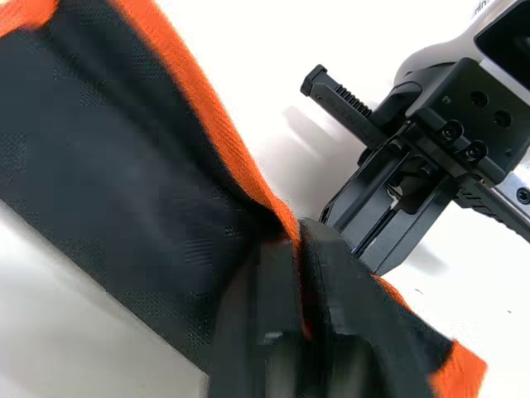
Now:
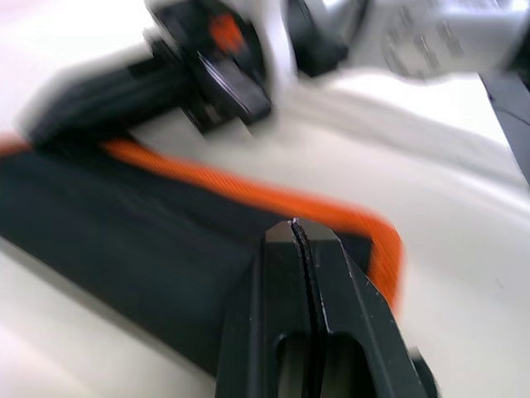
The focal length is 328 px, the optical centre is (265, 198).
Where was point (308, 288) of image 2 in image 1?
on the gripper
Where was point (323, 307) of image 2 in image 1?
on the gripper
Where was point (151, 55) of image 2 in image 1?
moved
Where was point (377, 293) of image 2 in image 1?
on the gripper
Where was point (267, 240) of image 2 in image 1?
on the gripper
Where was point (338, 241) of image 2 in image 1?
on the gripper
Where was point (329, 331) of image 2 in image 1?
on the gripper
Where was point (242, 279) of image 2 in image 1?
on the gripper
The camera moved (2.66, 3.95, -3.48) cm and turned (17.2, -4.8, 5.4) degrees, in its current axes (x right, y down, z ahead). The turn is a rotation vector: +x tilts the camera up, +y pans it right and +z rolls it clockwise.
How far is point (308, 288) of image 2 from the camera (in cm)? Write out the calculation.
Match in image 1: it moves with the camera, so can't triangulate
Estimated depth ≈ 6.4 cm
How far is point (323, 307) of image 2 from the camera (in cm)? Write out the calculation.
Match in image 1: it moves with the camera, so can't triangulate
Estimated depth ≈ 6.0 cm
